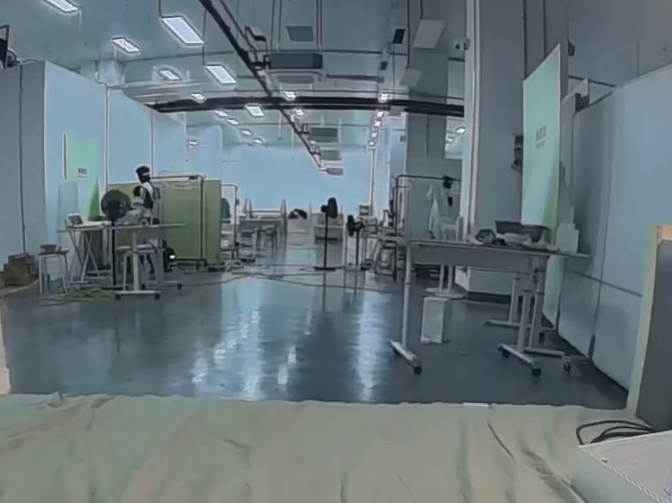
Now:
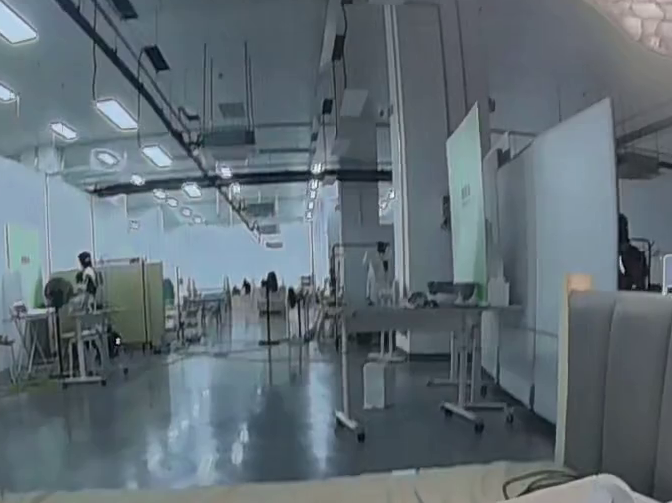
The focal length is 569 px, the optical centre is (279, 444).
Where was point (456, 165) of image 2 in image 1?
[532, 106]
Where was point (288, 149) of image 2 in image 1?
[356, 76]
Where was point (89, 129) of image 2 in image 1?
[153, 45]
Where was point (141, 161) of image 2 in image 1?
[204, 78]
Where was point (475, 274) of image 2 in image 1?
[545, 218]
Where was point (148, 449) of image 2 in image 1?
[195, 365]
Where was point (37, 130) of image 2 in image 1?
[99, 44]
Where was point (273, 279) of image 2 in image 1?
[333, 206]
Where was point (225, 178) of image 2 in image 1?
[289, 101]
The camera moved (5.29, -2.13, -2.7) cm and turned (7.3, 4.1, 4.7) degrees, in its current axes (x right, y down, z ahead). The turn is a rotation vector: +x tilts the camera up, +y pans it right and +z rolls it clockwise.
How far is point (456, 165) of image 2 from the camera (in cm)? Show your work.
In image 1: (532, 106)
Lens distortion: too large to triangulate
Estimated depth ≈ 410.7 cm
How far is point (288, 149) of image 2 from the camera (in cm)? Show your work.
In image 1: (356, 76)
Lens distortion: too large to triangulate
Estimated depth ≈ 717.5 cm
